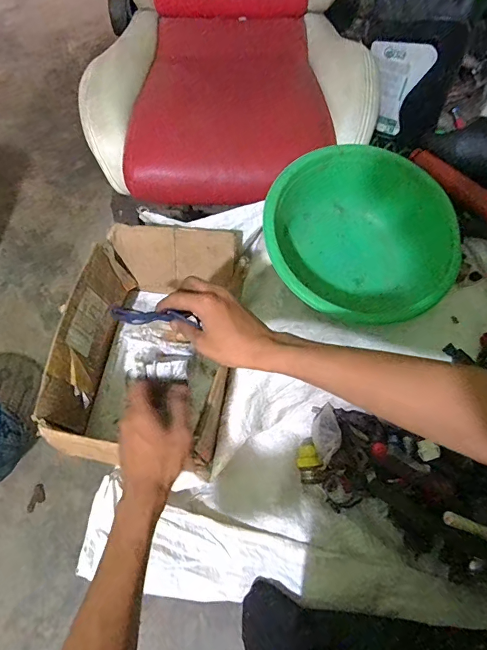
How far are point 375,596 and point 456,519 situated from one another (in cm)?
16.0

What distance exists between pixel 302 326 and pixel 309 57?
22.49 inches

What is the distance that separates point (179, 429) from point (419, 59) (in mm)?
758

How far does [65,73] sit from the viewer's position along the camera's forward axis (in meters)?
1.02

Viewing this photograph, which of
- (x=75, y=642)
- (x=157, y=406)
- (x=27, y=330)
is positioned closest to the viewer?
(x=75, y=642)

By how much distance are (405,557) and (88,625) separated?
1.546 feet

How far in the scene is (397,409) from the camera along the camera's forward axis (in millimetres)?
330

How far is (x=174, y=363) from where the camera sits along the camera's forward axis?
0.68 m

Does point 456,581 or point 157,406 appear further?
point 456,581

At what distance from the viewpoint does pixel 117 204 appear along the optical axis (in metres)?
0.80

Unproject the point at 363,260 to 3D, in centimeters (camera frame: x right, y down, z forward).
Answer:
(19.2, -10.3, 63.7)

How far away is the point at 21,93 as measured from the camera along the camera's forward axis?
3.282ft

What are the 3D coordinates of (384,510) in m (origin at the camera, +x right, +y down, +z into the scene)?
(0.213, 0.280, 0.600)

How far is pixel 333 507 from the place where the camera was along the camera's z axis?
1.983 ft

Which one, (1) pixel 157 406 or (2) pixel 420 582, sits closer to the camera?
(1) pixel 157 406

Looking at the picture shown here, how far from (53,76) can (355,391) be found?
3.670ft

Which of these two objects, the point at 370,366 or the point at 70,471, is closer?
the point at 370,366

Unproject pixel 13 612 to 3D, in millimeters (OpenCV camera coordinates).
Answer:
(-324, 405, 563)

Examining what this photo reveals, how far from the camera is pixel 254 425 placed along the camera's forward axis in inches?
23.77

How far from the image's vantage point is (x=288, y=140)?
26.70 inches

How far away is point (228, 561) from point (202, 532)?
0.184 ft

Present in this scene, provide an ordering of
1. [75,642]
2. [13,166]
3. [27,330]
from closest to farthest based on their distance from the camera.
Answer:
[75,642], [27,330], [13,166]

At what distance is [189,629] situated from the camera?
559 mm
